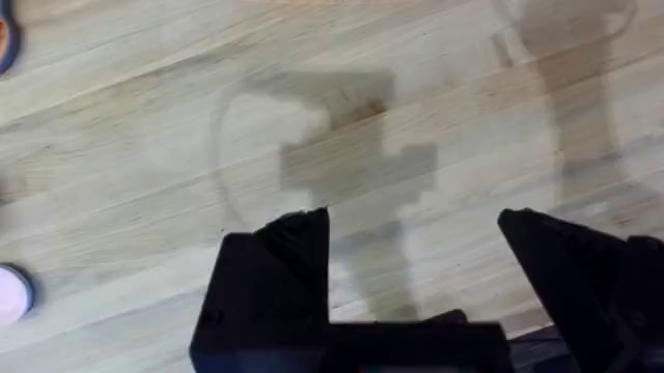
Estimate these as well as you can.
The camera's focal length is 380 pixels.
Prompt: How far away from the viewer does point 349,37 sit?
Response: 45.6 cm

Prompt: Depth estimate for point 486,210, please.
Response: 50.0 cm

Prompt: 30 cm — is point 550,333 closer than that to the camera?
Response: no

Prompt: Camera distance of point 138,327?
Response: 51.3 cm

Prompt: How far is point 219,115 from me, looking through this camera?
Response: 46.7 cm

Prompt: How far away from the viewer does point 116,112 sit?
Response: 46.2 cm

